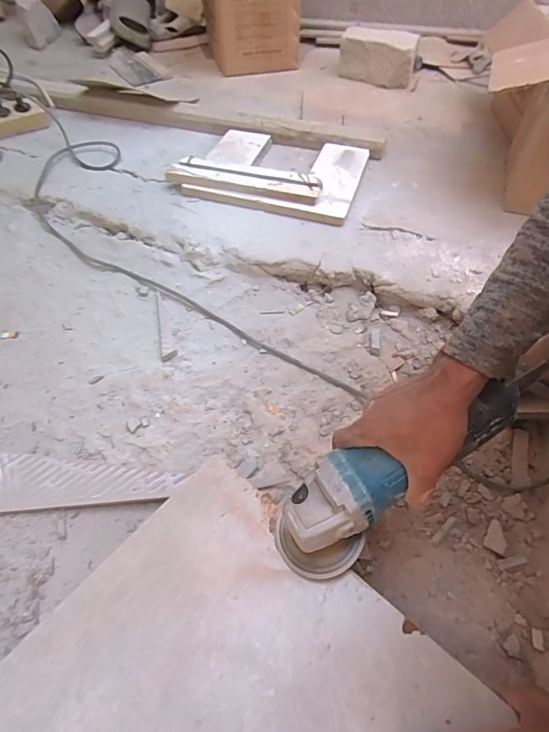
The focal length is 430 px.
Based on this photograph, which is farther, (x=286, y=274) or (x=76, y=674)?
(x=286, y=274)

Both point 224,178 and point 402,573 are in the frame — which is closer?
point 402,573

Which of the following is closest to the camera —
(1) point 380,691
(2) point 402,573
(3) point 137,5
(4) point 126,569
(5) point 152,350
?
(1) point 380,691

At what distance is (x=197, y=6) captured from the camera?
57.28 inches

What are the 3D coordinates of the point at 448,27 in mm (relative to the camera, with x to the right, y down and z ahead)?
(544, -1057, 1311)

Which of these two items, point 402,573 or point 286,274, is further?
point 286,274

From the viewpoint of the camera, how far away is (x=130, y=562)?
0.440 meters

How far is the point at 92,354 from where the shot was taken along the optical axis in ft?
2.212

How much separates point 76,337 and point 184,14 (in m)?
1.383

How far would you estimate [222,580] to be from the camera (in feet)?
1.394

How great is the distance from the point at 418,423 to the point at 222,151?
77.2cm

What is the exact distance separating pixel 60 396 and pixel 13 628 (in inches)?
11.30

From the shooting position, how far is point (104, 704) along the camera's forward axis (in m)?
0.373

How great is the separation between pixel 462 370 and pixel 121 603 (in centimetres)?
37.4

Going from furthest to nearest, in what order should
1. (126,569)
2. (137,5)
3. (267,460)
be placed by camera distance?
(137,5)
(267,460)
(126,569)

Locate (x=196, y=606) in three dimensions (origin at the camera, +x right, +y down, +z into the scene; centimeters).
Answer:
(-7.2, 22.2, 41.2)

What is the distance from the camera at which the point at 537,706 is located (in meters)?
0.342

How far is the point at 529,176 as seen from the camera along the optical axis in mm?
723

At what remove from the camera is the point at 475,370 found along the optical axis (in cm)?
34.7

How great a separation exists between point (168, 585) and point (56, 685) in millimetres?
113

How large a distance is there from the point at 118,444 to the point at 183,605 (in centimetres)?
25.6

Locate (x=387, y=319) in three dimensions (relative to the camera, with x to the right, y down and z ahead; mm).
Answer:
(191, -80, 724)

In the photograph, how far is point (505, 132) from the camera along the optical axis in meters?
1.010
